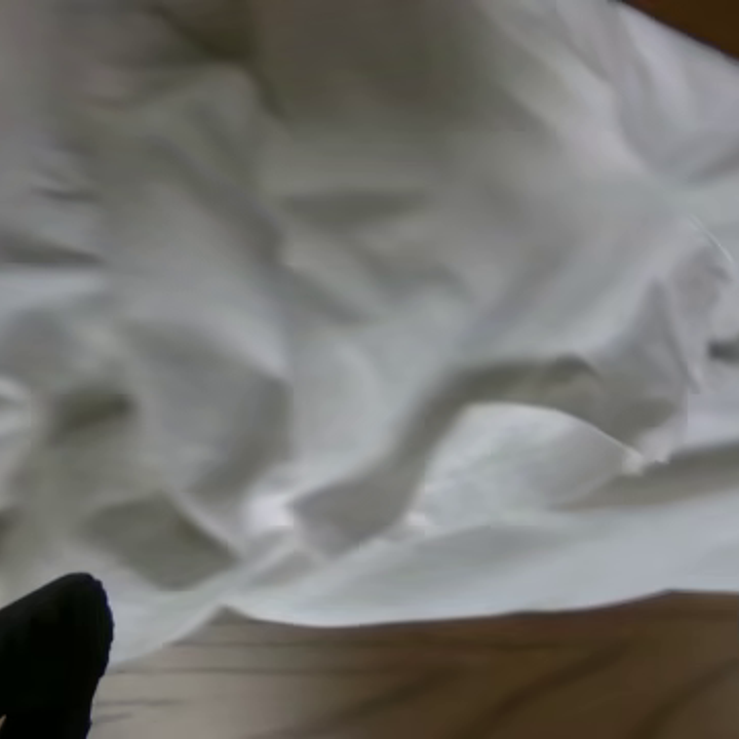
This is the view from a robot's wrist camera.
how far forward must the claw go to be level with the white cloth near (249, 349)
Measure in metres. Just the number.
0.106
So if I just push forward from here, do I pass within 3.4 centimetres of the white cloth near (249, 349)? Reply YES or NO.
NO
